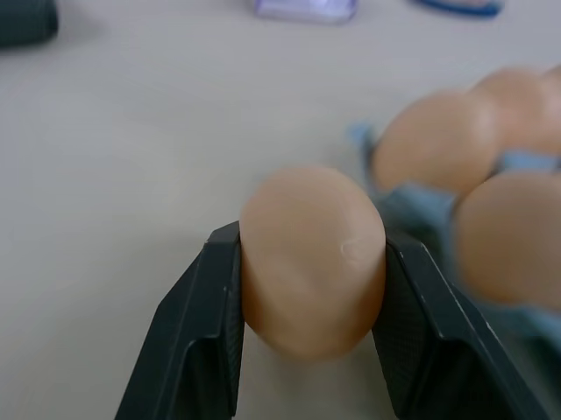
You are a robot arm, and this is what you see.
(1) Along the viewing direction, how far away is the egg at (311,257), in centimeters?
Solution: The camera is 7cm from the egg at (311,257).
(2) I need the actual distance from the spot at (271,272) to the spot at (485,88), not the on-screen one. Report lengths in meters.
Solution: Around 0.13m, point to point.
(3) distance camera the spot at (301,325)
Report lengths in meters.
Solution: 0.07m from the camera.
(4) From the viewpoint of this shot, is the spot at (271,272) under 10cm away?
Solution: Yes.
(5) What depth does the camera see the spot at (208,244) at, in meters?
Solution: The depth is 0.08m.
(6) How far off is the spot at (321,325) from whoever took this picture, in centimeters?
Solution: It's 7cm away.
